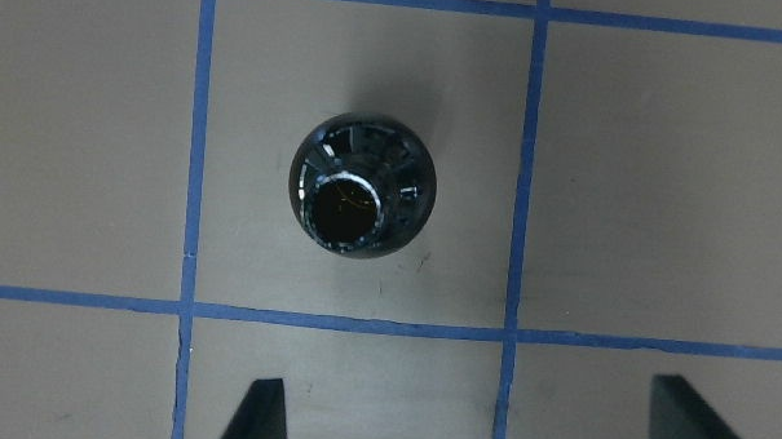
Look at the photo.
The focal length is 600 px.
For the fingertips to be even with the bottle, the arm must advance 60 mm.
The bottle is positioned to the gripper's left.
